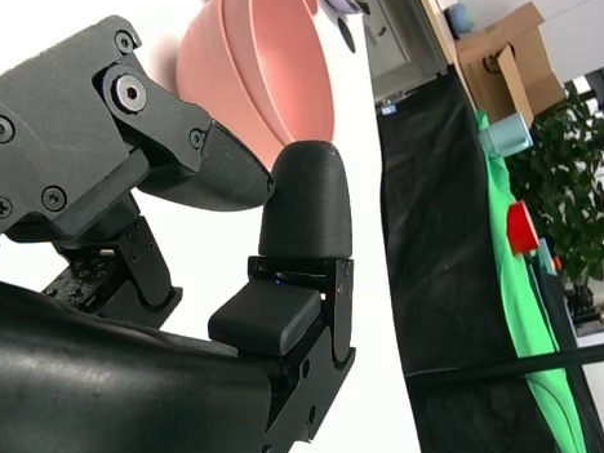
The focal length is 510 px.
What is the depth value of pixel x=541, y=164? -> ~3494 mm
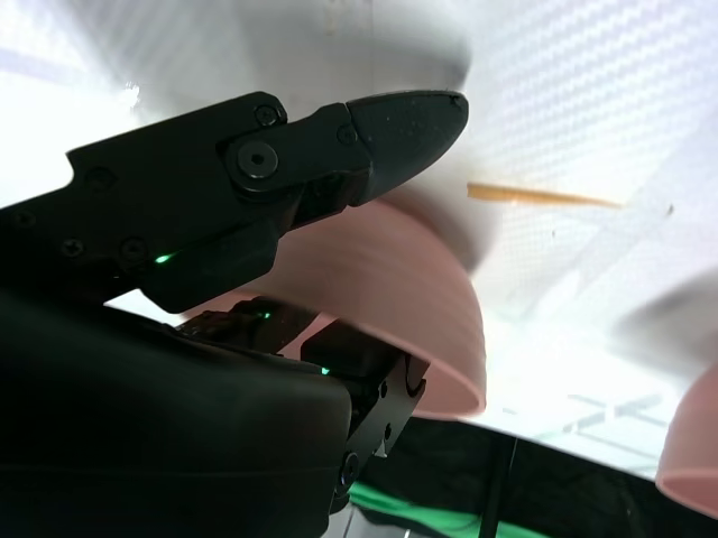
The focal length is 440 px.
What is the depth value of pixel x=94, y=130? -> ~203 mm
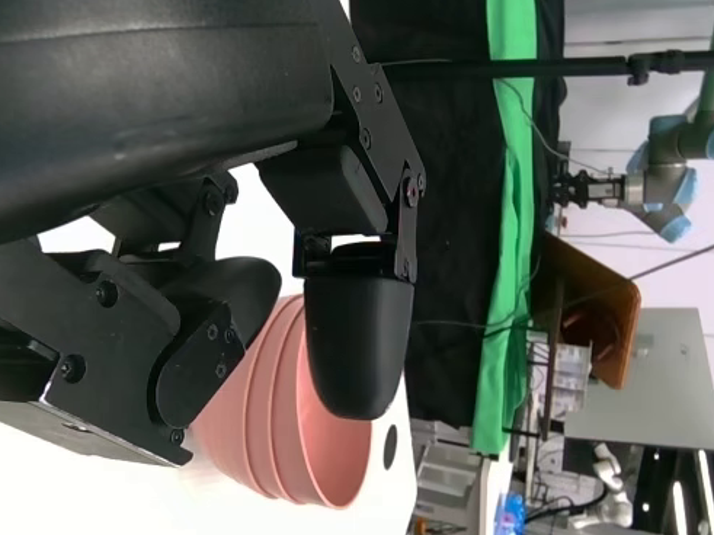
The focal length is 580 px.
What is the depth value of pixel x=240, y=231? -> ~385 mm
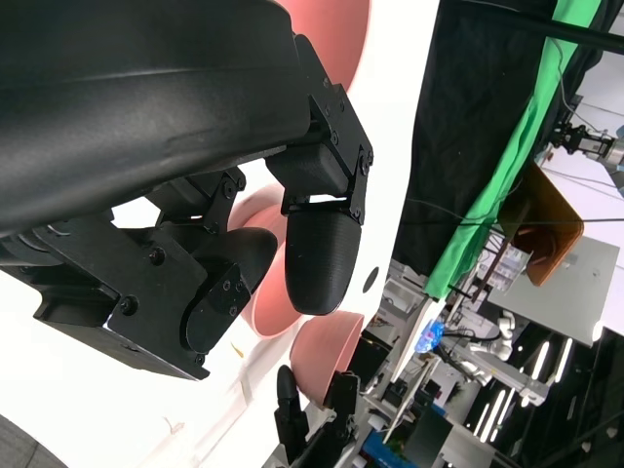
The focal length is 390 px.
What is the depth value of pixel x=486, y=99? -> ~798 mm
